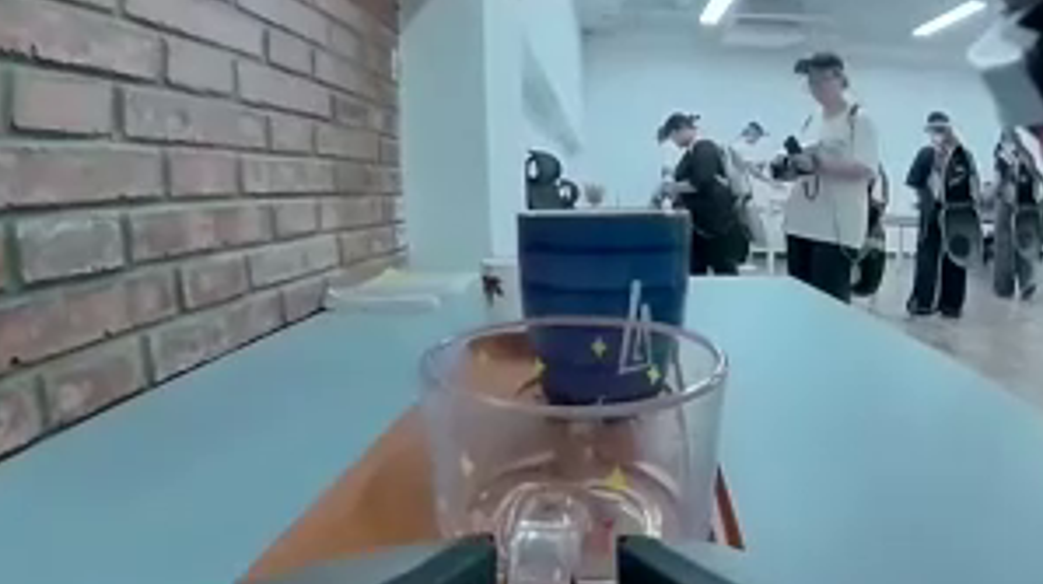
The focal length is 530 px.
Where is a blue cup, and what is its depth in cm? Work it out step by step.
Pixel: (586, 267)
Edge pixels: (523, 307), (684, 307)
Apparent size = 684 - 523 = 161 px
Real size ≈ 6.4 cm
Depth = focal length * real size / apparent size = 530 * 6.4 / 161 = 21.1 cm
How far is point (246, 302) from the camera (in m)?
0.58
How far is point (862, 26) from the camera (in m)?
4.30
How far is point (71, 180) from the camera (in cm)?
34.3
